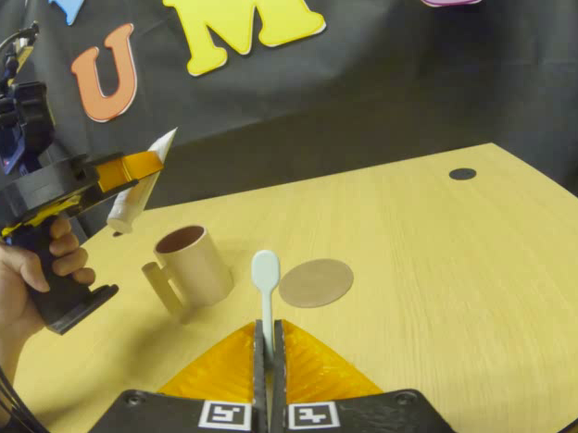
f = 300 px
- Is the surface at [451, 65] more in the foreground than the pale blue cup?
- not visible
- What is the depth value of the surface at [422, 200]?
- 43.4 centimeters
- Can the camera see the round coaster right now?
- yes
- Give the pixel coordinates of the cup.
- [194, 267]
